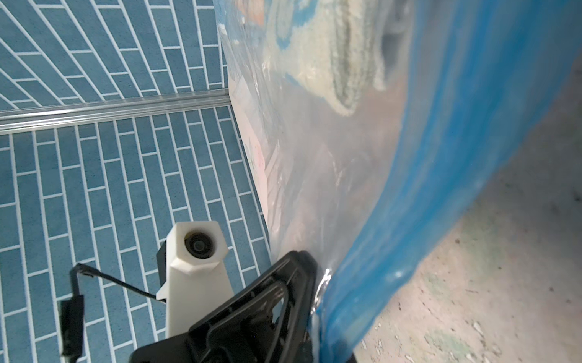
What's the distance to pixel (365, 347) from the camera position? Along the camera's viewing axis, pixel (365, 347) is 228 millimeters out.
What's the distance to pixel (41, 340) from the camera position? Along the camera's viewing axis, pixel (41, 340) is 562 millimeters out.
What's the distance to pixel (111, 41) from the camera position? Along the camera's viewing axis, pixel (111, 41) is 581 millimeters out.
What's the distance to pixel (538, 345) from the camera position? Along the camera's viewing axis, pixel (538, 345) is 80 millimeters out.
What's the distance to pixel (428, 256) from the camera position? Along the camera's viewing axis, pixel (428, 256) is 128 millimeters out.
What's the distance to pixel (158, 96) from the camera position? Along the camera's viewing axis, pixel (158, 96) is 757 millimeters out.
